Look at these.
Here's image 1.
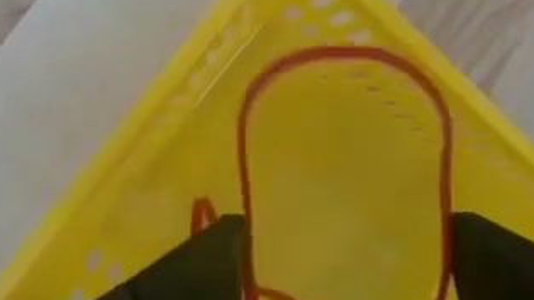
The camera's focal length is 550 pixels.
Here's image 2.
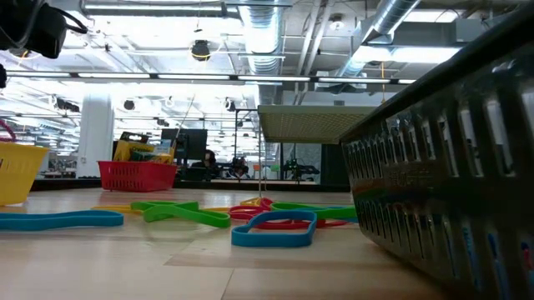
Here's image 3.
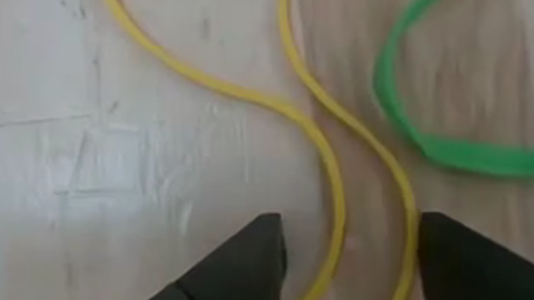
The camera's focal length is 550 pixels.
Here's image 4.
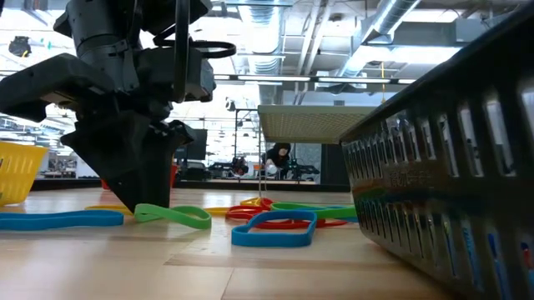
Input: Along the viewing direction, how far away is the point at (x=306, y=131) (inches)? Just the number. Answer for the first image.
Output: 7.3
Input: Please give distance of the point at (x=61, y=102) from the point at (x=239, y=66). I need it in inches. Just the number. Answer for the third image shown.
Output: 1.3
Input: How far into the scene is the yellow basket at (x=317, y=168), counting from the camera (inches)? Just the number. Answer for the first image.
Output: 7.4
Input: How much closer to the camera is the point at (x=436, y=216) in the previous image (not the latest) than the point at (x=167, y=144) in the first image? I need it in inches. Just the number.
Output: 3.0
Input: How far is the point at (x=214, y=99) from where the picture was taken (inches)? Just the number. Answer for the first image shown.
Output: 6.9
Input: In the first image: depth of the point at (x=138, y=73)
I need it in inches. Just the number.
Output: 6.8
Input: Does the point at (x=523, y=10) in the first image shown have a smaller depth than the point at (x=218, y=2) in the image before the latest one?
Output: No.
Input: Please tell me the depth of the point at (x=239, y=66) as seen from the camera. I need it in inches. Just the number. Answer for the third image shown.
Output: 3.9
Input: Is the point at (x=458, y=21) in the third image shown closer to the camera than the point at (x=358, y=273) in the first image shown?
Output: Yes.
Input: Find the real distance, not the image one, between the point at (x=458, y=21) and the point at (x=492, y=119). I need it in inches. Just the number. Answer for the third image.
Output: 0.8
